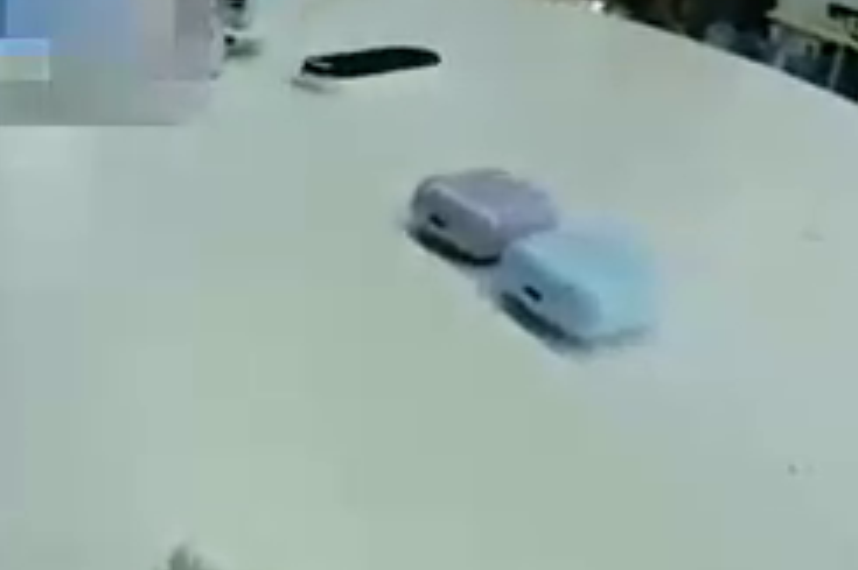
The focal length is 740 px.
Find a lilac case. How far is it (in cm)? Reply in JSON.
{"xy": [474, 215], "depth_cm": 26.2}
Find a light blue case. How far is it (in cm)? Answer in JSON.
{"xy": [583, 285], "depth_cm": 22.0}
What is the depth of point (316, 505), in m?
0.165
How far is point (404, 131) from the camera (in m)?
0.396
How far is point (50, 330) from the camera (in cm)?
21.6
